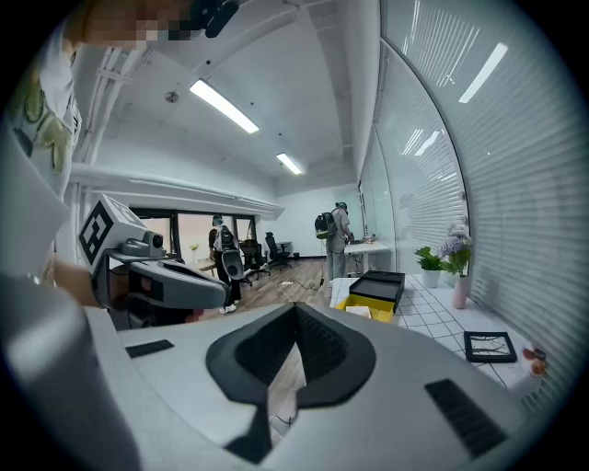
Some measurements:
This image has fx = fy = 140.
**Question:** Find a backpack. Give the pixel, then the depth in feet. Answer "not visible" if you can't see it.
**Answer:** (324, 224), 7.0 ft

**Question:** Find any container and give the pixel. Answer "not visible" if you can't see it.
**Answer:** (376, 295)

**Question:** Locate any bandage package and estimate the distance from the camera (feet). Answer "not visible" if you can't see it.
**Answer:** not visible

